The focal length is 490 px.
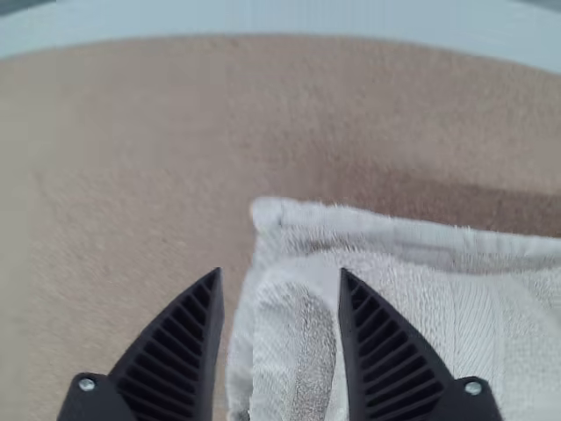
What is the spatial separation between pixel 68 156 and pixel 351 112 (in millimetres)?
163

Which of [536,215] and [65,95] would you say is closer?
[536,215]

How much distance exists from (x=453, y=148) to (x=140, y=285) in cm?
17.2

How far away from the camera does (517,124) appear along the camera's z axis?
225 mm

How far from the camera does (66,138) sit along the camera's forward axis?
10.29 inches

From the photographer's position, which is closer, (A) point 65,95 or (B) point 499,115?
(B) point 499,115

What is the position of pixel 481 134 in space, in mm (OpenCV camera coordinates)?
(103, -40, 227)

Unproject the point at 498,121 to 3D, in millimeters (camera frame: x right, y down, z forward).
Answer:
(114, -47, 227)

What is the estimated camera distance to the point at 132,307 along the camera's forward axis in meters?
0.233

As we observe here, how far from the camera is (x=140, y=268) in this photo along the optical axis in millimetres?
237

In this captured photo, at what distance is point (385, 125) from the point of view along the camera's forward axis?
23.4 cm

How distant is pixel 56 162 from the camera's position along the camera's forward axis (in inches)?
10.20

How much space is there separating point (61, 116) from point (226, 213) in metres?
0.129

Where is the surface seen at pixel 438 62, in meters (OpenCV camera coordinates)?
(0.085, -0.080, 0.238)

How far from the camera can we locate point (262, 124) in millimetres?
243

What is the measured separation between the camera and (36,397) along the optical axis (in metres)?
0.227

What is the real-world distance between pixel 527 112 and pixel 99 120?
0.241 metres

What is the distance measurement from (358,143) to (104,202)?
0.138 m

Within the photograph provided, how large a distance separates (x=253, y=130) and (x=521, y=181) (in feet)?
0.463

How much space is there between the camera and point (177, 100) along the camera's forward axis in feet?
0.832

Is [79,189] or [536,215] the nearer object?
[536,215]
